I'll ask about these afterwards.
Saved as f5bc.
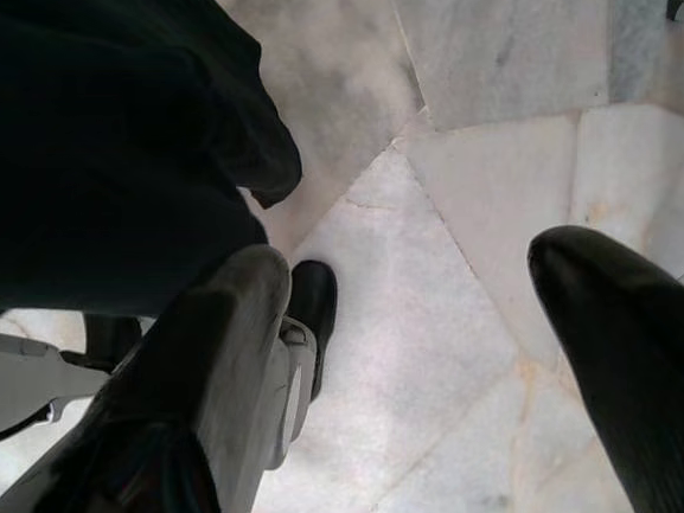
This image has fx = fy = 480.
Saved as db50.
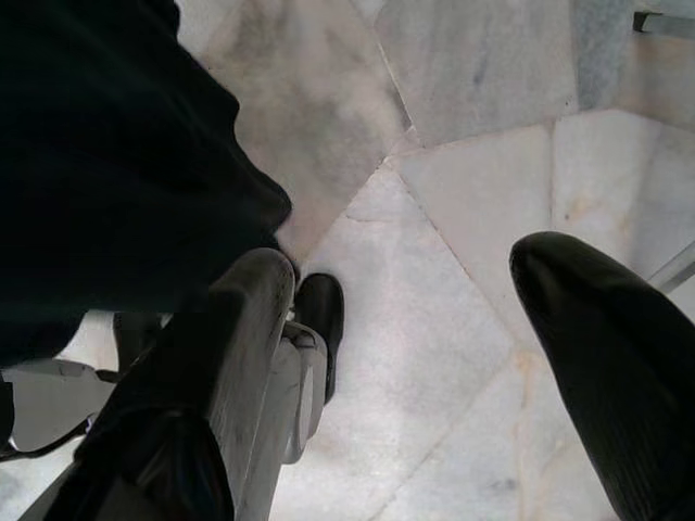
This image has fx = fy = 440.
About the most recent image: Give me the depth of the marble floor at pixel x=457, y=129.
around 63.0 cm
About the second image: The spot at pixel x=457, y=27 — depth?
around 62.7 cm
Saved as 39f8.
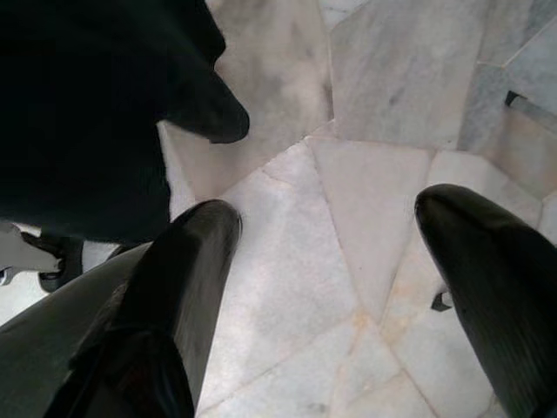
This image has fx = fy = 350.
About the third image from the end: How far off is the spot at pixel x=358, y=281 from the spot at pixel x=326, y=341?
around 9.0 cm
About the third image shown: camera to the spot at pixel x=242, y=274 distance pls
around 65.1 cm
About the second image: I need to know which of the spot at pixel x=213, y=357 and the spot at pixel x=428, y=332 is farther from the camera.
the spot at pixel x=428, y=332
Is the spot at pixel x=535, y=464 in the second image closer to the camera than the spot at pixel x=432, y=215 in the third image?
nope
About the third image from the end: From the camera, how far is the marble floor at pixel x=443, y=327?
around 64.7 cm
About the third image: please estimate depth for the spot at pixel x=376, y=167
around 65.4 cm
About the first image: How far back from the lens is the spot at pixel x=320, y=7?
around 63.1 cm
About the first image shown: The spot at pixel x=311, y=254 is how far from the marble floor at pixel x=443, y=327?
around 20.3 cm
